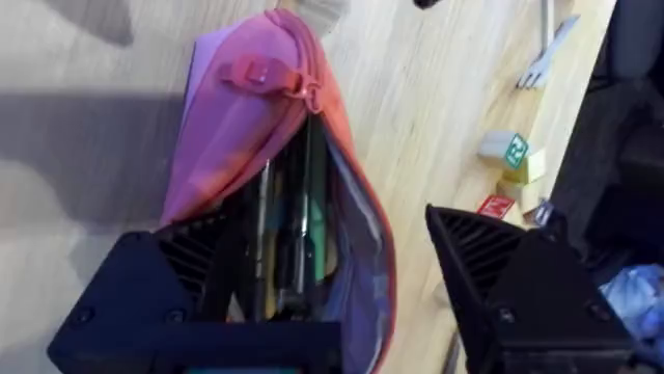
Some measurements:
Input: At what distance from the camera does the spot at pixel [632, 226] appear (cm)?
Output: 242.4 centimeters
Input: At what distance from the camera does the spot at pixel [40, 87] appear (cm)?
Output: 18.7 centimeters
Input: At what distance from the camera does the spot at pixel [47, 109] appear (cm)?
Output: 19.1 centimeters
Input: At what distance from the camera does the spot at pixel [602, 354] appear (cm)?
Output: 10.0 centimeters
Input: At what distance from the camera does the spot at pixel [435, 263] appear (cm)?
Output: 38.1 centimeters
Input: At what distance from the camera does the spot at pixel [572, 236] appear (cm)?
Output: 247.4 centimeters
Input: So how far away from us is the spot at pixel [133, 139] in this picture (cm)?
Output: 21.4 centimeters
